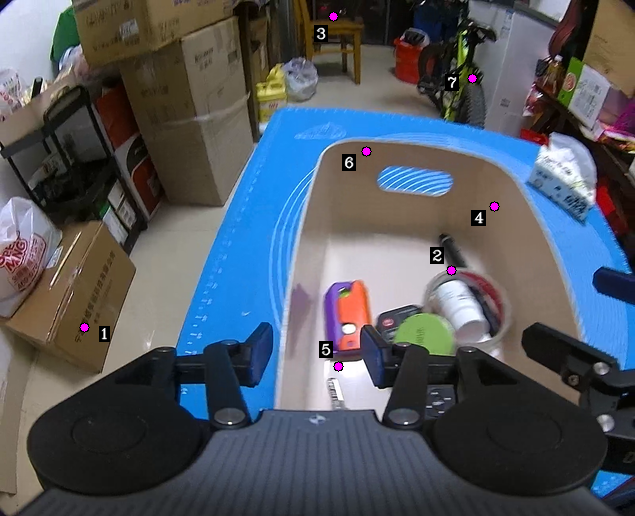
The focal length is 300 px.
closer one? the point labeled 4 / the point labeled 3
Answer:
The point labeled 4 sits closer.
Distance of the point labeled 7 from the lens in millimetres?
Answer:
Somewhere near 793mm.
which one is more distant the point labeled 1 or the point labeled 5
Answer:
The point labeled 1 is more distant.
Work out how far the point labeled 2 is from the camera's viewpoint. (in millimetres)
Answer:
Somewhere near 270mm.
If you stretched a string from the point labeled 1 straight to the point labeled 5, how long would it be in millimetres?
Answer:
Close to 755mm.
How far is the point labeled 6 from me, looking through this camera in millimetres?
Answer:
Around 276mm.
